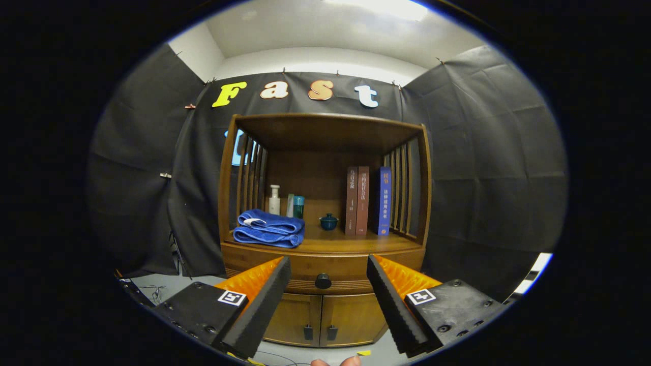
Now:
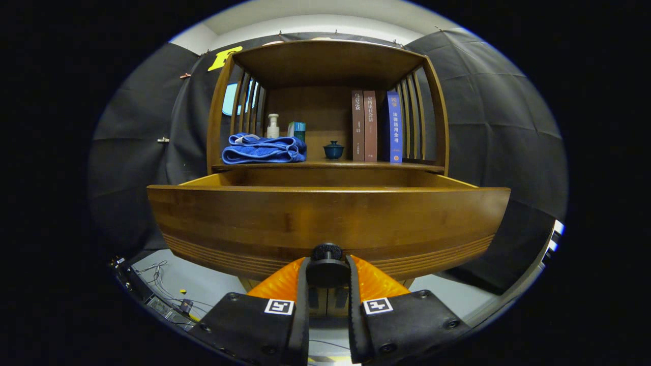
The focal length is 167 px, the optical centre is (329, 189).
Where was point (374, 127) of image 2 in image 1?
[366, 204]
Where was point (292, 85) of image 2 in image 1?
[293, 150]
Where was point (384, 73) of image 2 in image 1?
[380, 143]
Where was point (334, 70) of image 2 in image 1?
[333, 142]
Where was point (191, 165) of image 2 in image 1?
[191, 206]
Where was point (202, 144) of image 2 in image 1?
[203, 188]
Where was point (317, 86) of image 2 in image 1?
[316, 152]
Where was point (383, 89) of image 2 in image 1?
[379, 154]
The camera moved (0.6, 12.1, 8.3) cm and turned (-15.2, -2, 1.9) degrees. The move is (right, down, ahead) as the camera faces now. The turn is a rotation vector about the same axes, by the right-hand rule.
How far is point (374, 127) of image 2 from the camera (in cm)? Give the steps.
Same point in image 1: (366, 204)
Lens distortion: too large to triangulate
Estimated depth ≈ 46.1 cm
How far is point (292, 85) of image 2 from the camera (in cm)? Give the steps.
Same point in image 1: (293, 150)
Lens distortion: too large to triangulate
Estimated depth ≈ 54.0 cm
